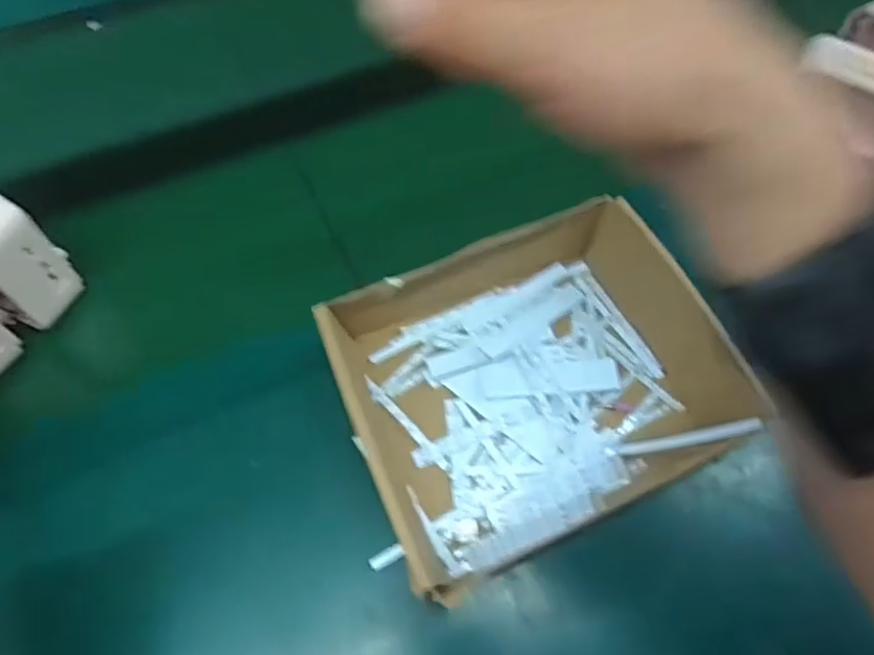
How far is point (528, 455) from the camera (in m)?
0.345
